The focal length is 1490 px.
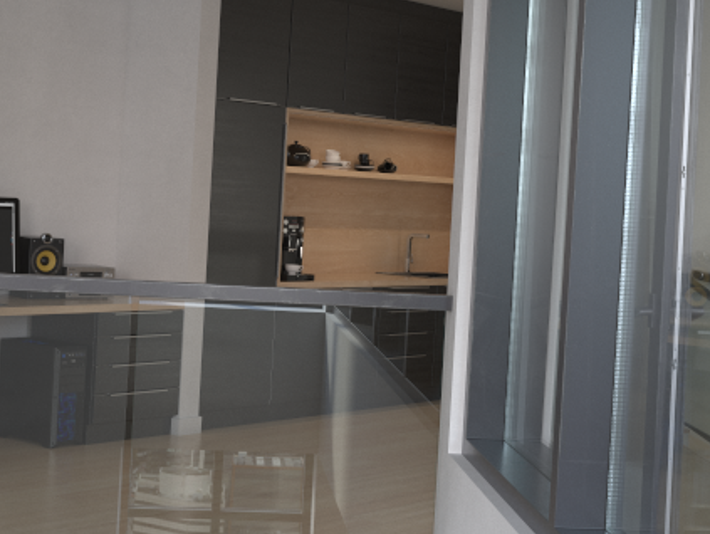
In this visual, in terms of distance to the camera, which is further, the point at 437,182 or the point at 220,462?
the point at 437,182

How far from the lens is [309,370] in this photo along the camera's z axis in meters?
4.84

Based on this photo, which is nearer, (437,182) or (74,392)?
(74,392)

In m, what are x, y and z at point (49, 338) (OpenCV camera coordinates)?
(-0.97, 0.22, 4.75)

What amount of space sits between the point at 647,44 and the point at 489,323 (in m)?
1.54

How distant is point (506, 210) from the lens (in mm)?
4706

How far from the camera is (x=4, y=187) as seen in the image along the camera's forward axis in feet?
26.5

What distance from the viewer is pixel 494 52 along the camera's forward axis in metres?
4.67

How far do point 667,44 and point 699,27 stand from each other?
0.68ft

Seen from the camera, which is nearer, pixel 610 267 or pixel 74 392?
pixel 610 267

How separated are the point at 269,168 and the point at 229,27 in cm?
88

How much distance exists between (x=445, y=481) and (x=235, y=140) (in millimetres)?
4134

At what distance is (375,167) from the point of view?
10522 mm

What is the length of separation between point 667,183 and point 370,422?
1928 millimetres

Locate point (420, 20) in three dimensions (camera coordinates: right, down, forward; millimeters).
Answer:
(435, -1634, 9833)

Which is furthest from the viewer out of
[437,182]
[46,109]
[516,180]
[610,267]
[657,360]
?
[437,182]

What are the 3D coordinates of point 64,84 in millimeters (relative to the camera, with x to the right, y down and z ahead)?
(-1625, -1021, 8344)

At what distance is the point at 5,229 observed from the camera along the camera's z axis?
7910 mm

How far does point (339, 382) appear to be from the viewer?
15.9ft

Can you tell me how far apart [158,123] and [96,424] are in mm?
3952

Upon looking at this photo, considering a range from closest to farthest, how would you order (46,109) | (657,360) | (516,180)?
(657,360)
(516,180)
(46,109)

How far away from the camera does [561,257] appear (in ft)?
13.5

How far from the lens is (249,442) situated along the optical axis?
4.83 metres
